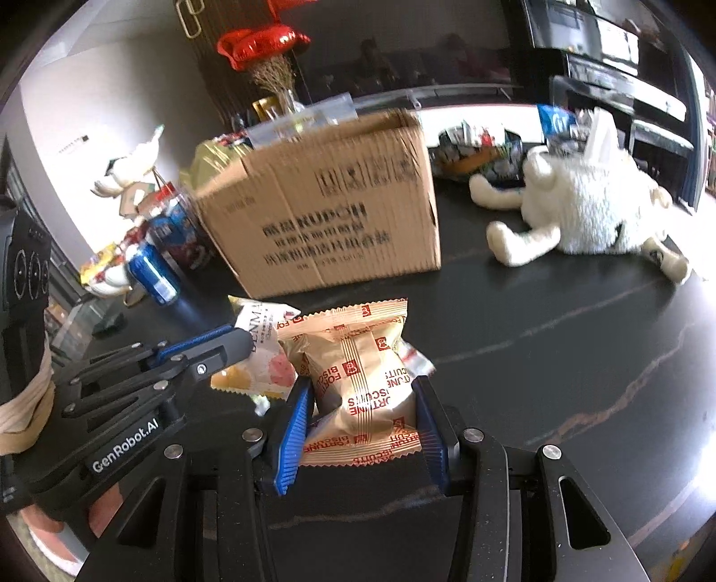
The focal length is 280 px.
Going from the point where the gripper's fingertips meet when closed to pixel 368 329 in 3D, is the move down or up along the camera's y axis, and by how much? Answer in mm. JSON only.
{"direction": "up", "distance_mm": 27}

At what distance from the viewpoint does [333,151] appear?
0.195m

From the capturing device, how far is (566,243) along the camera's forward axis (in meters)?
0.247

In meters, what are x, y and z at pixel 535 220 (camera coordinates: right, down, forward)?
(0.210, -0.106, 0.275)

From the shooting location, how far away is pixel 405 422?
4.07 inches

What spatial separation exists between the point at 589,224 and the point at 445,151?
26.6 centimetres

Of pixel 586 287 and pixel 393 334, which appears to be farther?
pixel 586 287

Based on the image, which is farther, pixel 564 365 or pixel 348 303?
pixel 348 303

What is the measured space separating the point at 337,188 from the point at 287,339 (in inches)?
5.98

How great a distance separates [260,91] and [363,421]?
1853 millimetres

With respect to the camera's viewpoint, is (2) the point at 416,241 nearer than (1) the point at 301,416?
No

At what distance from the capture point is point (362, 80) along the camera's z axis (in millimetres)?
1141

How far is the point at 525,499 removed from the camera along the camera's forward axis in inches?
2.24

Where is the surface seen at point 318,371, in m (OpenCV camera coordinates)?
(-0.018, 0.026, 0.111)

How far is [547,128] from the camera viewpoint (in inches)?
12.75

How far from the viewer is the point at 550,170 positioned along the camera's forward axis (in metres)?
0.228

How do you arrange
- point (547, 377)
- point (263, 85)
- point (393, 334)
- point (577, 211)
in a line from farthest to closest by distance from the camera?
point (263, 85), point (577, 211), point (547, 377), point (393, 334)

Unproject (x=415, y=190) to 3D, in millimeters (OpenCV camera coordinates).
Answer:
(46, -102, 219)

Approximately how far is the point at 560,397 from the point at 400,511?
0.153m

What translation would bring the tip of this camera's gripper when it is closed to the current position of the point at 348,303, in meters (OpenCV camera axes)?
(-0.016, -0.042, 0.167)

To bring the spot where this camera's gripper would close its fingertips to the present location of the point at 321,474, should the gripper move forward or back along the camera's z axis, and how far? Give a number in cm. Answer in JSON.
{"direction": "forward", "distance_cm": 5.7}

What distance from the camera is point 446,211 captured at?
36.3 cm

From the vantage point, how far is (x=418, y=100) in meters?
1.143

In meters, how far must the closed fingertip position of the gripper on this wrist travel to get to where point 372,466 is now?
0.098

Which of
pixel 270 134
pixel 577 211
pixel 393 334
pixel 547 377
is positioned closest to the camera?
pixel 393 334

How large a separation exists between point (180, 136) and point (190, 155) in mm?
274

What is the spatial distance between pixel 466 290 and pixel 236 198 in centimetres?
24.2
